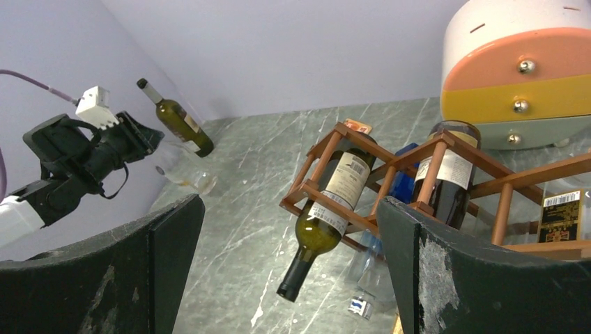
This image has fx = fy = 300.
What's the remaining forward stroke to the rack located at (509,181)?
approx. 15.1 centimeters

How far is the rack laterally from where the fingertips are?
27.3 centimeters right

